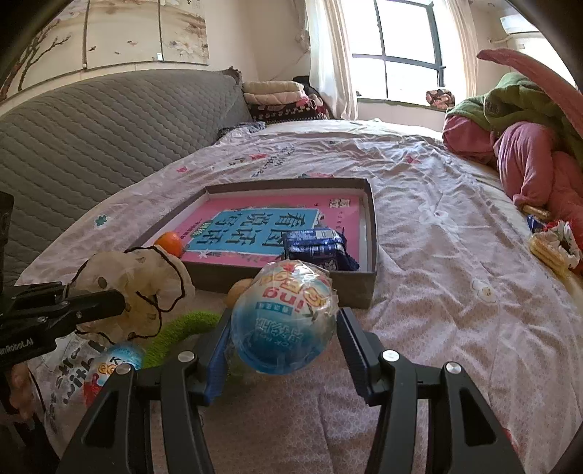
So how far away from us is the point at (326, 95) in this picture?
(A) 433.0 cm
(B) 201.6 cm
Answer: B
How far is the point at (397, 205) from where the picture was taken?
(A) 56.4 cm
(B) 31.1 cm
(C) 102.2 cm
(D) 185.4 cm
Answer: B
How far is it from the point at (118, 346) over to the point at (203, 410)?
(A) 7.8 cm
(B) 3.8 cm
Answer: A
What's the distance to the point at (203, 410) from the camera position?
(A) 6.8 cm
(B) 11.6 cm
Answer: B
